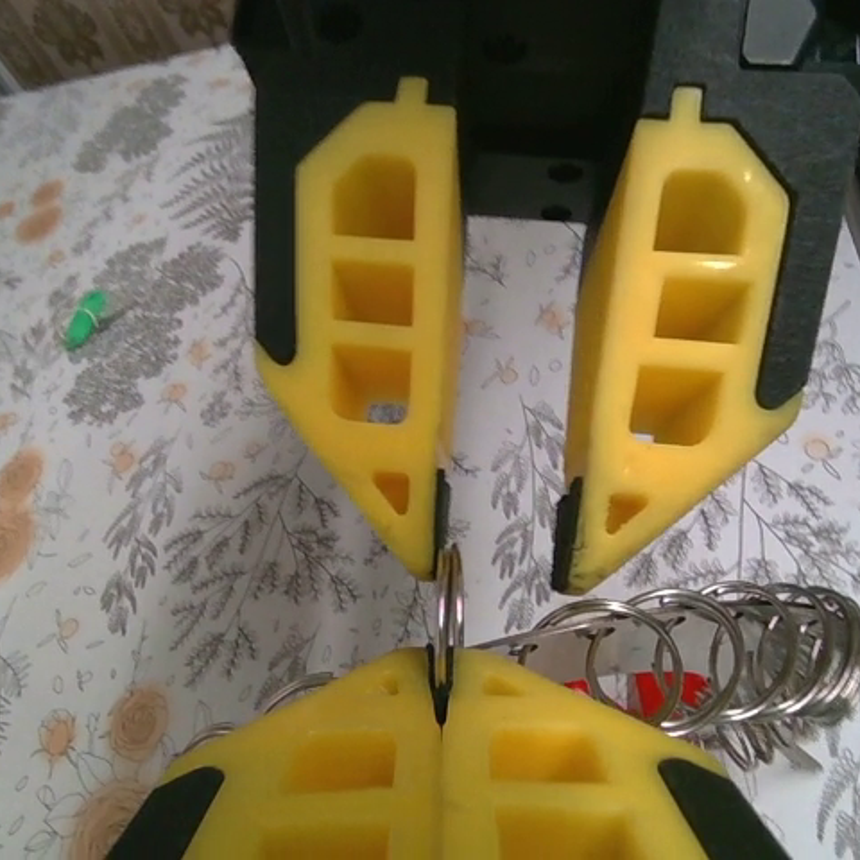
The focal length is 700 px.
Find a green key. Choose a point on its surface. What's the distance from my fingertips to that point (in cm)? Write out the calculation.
Where the fingertips would meet: at (440, 686), depth ≈ 9.4 cm
Green key: at (85, 318), depth ≈ 43.8 cm
Ahead = object depth - fingertip depth = 43.8 - 9.4 = 34.4 cm
Right of the fingertips ≈ -21.8 cm
Down from the fingertips ≈ -10.6 cm
Straight-line distance = sqrt(ahead^2 + right^2 + down^2) = sqrt(34.4^2 + (-21.8)^2 + (-10.6)^2) = 42.1 cm
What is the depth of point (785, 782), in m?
0.22
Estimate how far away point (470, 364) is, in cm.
34.6
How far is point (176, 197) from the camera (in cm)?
50.1
